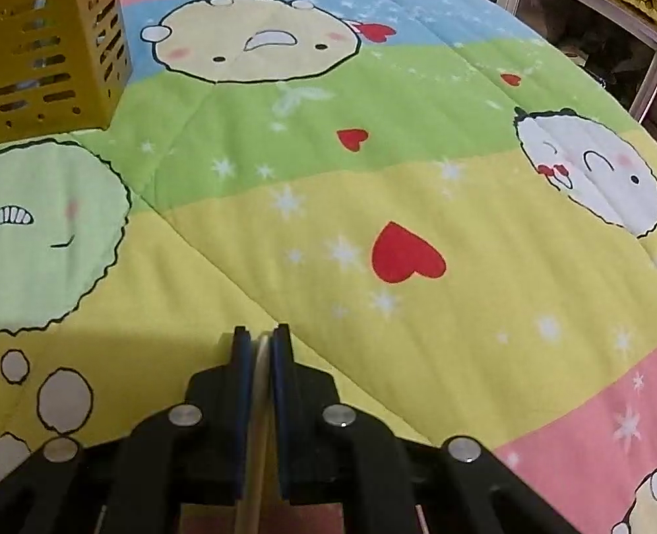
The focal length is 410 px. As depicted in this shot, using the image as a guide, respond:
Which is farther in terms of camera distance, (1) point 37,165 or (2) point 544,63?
(2) point 544,63

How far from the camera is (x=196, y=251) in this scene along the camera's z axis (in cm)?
14.1

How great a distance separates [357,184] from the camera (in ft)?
0.533

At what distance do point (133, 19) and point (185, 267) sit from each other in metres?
0.240

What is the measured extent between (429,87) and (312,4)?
138 mm

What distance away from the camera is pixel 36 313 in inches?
4.67

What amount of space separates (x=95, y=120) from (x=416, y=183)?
164mm

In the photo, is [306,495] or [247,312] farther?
[247,312]

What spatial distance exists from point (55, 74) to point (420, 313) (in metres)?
0.198

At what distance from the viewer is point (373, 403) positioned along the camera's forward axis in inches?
4.63

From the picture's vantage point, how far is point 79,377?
10.9 centimetres

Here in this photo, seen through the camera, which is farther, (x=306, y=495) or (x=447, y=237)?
(x=447, y=237)

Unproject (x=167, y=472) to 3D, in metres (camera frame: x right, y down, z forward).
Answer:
(-0.027, 0.038, 0.062)

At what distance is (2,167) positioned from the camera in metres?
0.153

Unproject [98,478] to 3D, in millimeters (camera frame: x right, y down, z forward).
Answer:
(-43, 43, 63)

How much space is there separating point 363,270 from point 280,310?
0.105 feet

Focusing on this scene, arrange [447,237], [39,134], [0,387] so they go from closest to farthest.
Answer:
[0,387] → [447,237] → [39,134]

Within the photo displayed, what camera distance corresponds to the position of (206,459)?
0.071m

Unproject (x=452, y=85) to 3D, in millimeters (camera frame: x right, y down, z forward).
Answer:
(77, -104, 216)

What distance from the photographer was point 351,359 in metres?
0.124

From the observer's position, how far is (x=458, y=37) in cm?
25.9

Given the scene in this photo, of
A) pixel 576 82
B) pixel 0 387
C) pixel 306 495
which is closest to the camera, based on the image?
pixel 306 495

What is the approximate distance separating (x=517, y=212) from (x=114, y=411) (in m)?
0.170
